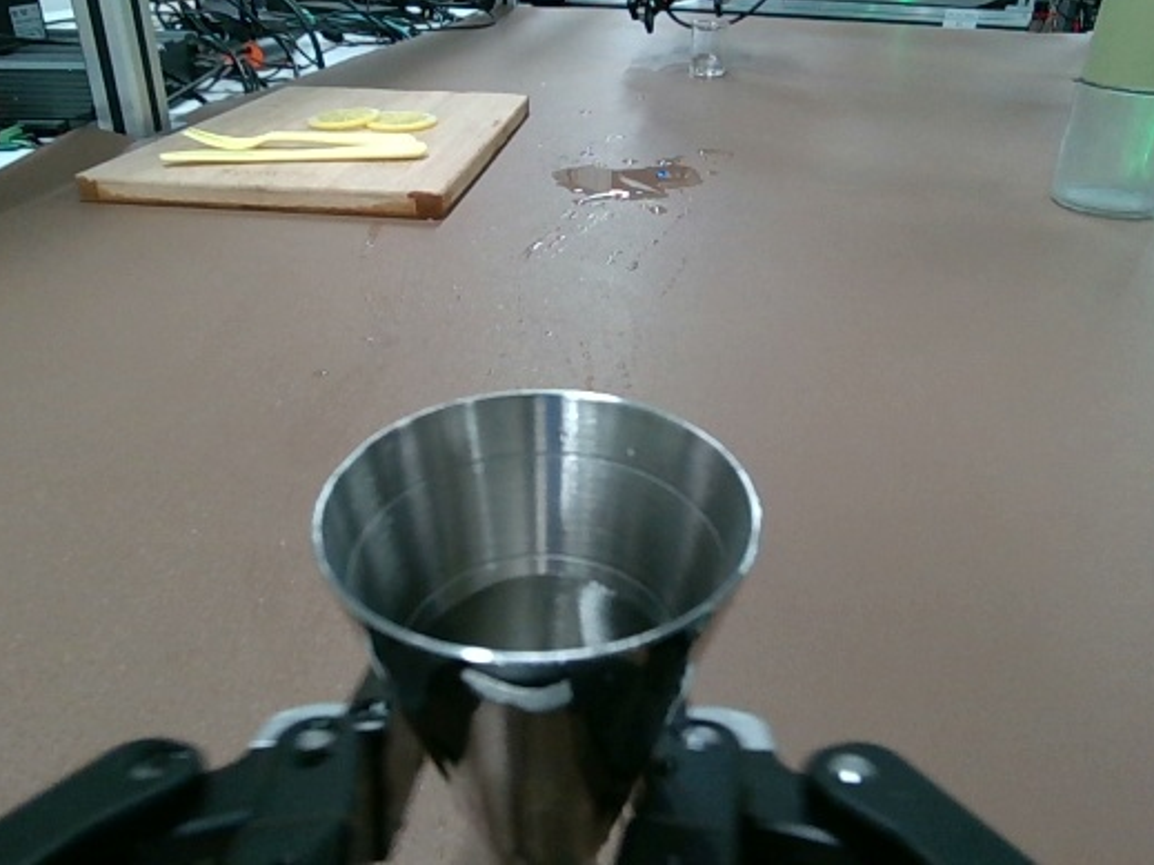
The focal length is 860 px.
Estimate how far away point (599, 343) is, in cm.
38.6
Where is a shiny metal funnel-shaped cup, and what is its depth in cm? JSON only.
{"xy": [536, 552], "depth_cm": 11.7}
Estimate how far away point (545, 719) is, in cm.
8.2
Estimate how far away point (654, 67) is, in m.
1.084
